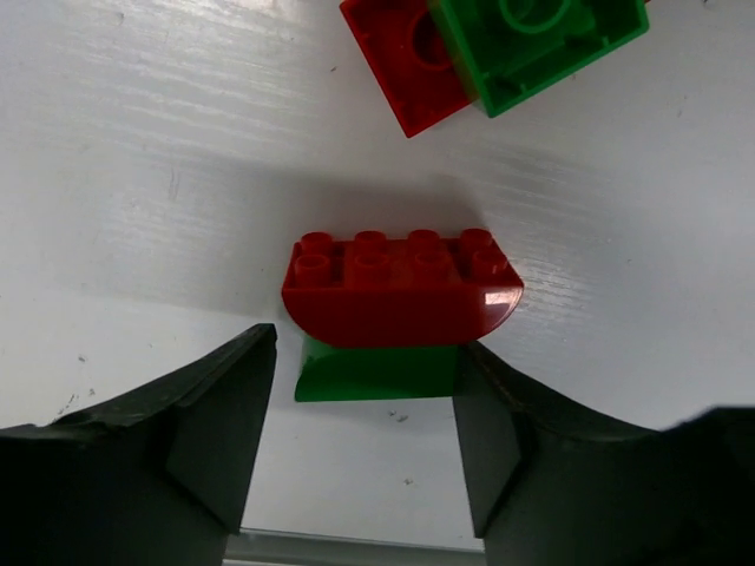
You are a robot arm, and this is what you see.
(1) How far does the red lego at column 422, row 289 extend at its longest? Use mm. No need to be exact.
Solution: My estimate is 62 mm.
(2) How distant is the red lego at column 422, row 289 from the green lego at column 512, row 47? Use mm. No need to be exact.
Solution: Roughly 57 mm.
